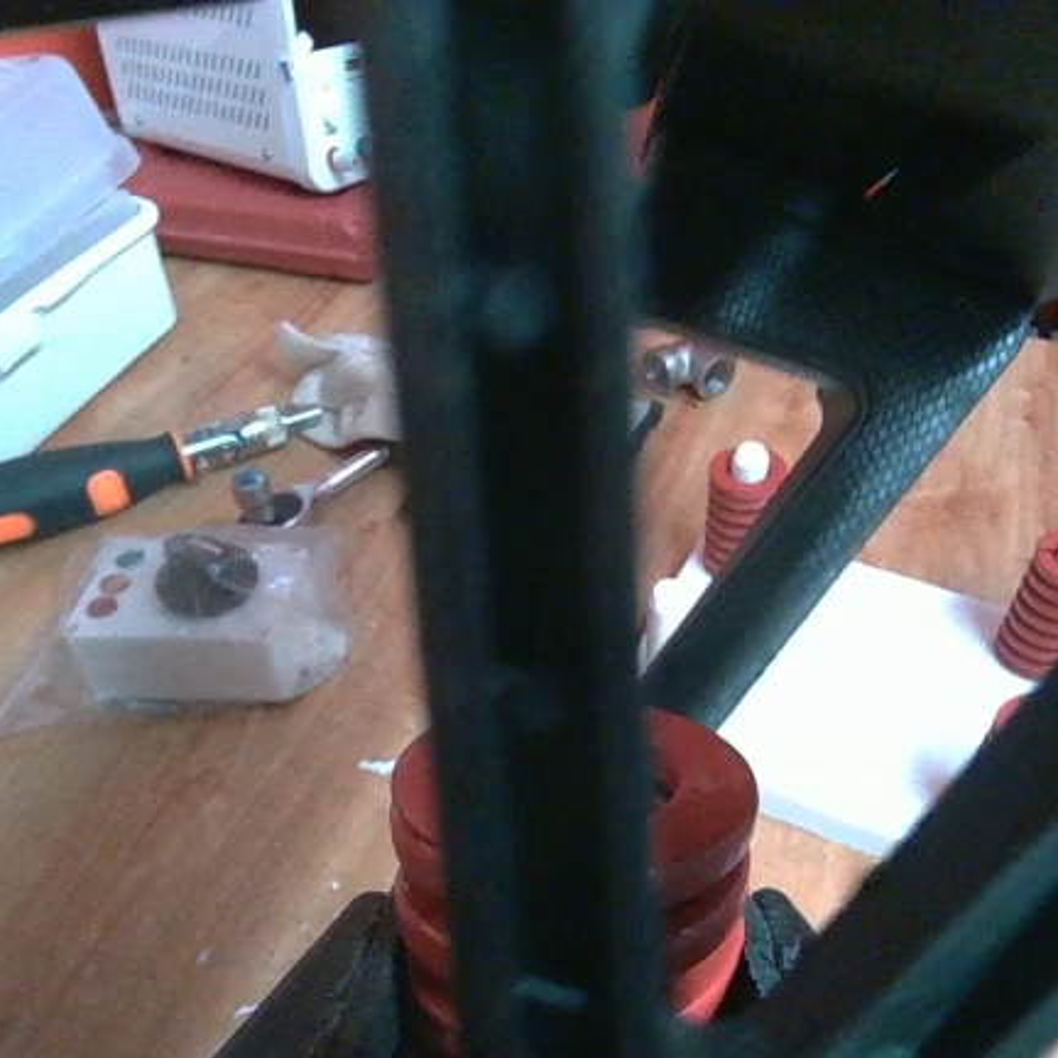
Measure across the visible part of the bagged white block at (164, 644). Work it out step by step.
Real span ≈ 7.2 cm
Edges: (153, 537), (171, 712)
Span in the image = √((171 − 153)² + (712 − 537)²) = 176 px
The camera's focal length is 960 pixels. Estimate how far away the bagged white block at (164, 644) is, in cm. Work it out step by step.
Depth = focal length × real span / span in the image = 960 × 7.2 / 176 = 39.3 cm
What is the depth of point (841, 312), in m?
0.103
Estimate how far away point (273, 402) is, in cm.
52.2
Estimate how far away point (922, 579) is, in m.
0.414
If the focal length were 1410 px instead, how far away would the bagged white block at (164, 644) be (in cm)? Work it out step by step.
Depth = focal length × real span / span in the image = 1410 × 7.2 / 176 = 57.7 cm
